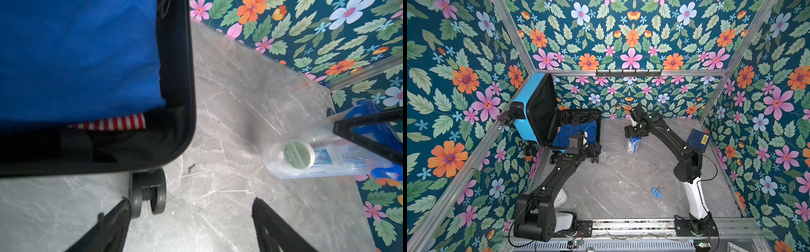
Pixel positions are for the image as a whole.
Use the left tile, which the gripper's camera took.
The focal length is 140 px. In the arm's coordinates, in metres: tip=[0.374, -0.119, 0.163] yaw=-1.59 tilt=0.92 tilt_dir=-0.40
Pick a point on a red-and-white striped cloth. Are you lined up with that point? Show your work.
Red-and-white striped cloth: pixel (113, 124)
Spot straight below the gripper: (158, 198)
Gap right in the image ≈ -0.061 m
Gap up in the image ≈ 0.076 m
Image right, in the arm's axes = (cos(yaw), sin(yaw)) = (cos(-1.59), sin(-1.59)) = (-0.019, -1.000)
Image up, in the arm's axes = (-sin(yaw), cos(yaw)) = (1.000, -0.019)
Move = gap right · image right + gap up · image up = -0.061 · (-0.019, -1.000) + 0.076 · (1.000, -0.019) = (0.077, 0.060) m
New position = tip + move = (0.374, -0.119) + (0.077, 0.060) = (0.451, -0.059) m
Distance to move = √(0.077² + 0.060²) = 0.098 m
Lined up (within 0.02 m)? 0.098 ≥ 0.02, so no
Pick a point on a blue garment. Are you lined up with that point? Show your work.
Blue garment: pixel (76, 54)
Spot straight below the gripper: (158, 198)
Gap right in the image ≈ -0.112 m
Gap up in the image ≈ 0.147 m
Image right, in the arm's axes = (cos(yaw), sin(yaw)) = (cos(-1.59), sin(-1.59)) = (-0.019, -1.000)
Image up, in the arm's axes = (-sin(yaw), cos(yaw)) = (1.000, -0.019)
Move = gap right · image right + gap up · image up = -0.112 · (-0.019, -1.000) + 0.147 · (1.000, -0.019) = (0.149, 0.109) m
New position = tip + move = (0.374, -0.119) + (0.149, 0.109) = (0.523, -0.010) m
Distance to move = √(0.149² + 0.109²) = 0.185 m
Lined up (within 0.02 m)? 0.185 ≥ 0.02, so no
